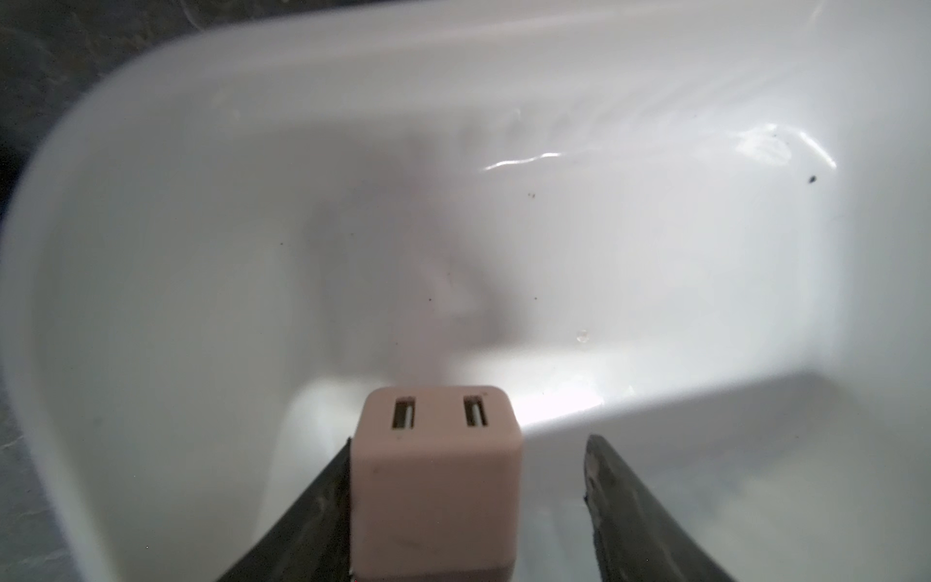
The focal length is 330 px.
Query: In terms of the image's left and right, which way does the white tub at 602,207 go to reach the pinkish-tan plug at 438,443?
Result: left
Query: The pinkish-tan plug at 438,443 is the goal: which vertical direction on screen gets the white tub at 602,207 there?
Result: down
Query: From the camera's point of view, does the pinkish-tan plug at 438,443 need to move closer or farther to get to the white tub at 602,207?
Result: farther
